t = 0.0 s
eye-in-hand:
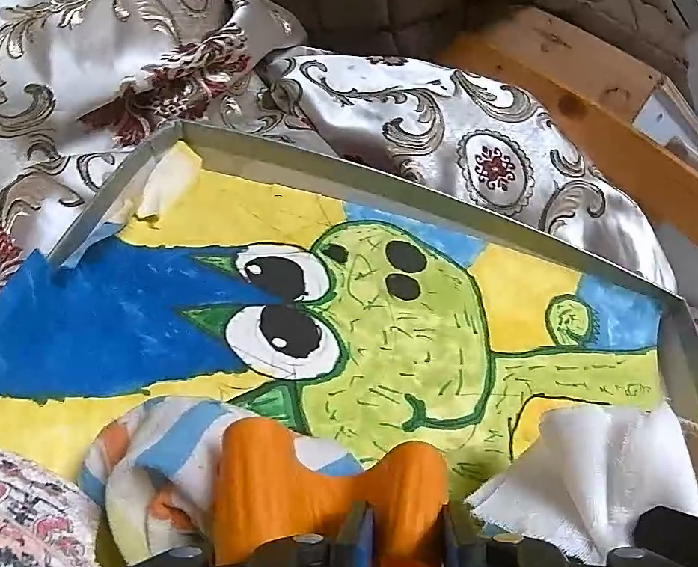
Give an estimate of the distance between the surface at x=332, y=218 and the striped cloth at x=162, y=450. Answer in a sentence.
My estimate is 209mm.

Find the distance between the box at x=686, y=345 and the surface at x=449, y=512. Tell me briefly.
Looks like 278mm.

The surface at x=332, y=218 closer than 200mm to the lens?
no

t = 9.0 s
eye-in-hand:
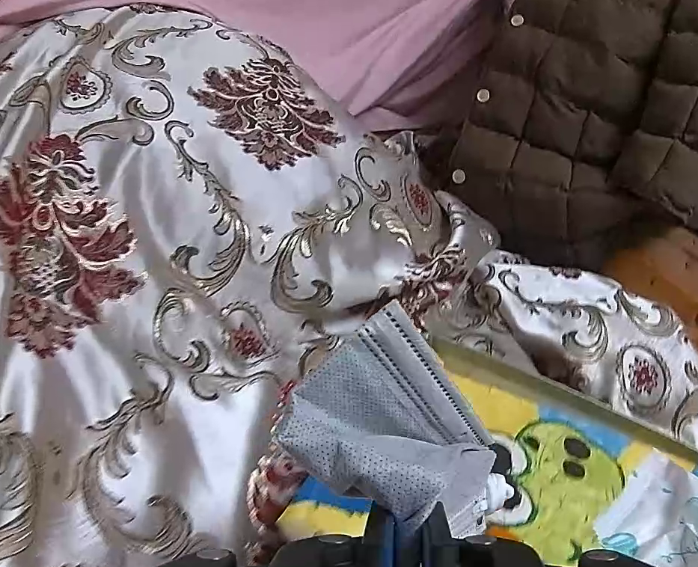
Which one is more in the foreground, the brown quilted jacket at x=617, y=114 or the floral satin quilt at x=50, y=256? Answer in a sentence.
The floral satin quilt sits closer.

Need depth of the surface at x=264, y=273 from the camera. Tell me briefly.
494mm.

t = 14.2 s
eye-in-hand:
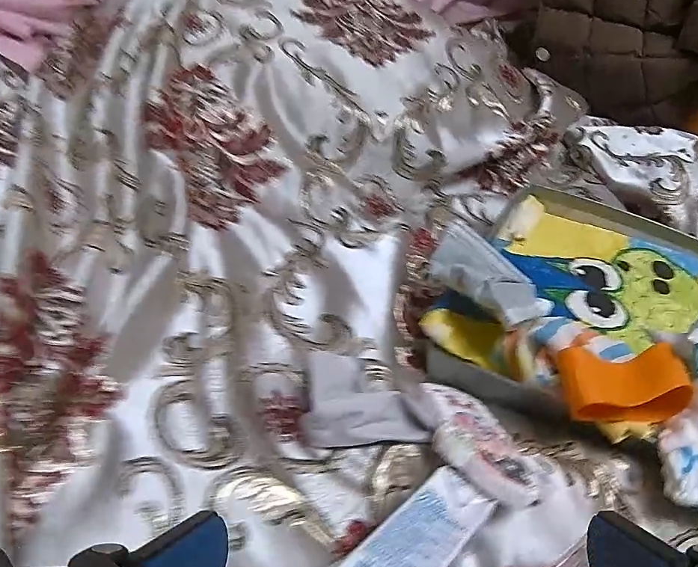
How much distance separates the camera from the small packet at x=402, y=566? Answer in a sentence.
The camera is 225mm from the small packet at x=402, y=566.

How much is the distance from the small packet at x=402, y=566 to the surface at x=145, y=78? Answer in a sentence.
I get 491mm.

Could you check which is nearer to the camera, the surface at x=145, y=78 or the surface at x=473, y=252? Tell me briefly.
Going with the surface at x=473, y=252.

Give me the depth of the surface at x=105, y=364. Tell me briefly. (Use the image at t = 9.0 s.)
Around 357mm.

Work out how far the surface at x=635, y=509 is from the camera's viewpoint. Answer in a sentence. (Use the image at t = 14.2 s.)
The surface at x=635, y=509 sits about 311mm away.

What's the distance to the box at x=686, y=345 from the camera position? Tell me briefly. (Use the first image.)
314mm.

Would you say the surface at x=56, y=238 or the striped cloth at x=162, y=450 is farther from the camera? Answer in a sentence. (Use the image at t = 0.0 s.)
The surface at x=56, y=238 is the more distant one.

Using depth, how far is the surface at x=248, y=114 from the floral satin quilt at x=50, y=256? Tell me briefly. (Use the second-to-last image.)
Around 265mm.

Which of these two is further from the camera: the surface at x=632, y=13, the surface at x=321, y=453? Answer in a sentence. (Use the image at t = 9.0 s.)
The surface at x=632, y=13 is farther.

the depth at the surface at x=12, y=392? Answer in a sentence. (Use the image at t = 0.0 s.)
It's 186mm away.

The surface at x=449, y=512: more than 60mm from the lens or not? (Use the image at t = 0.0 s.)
yes

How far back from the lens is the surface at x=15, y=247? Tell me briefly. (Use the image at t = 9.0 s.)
Maybe 341mm.

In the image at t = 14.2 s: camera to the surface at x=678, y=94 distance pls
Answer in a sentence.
The surface at x=678, y=94 sits about 716mm away.

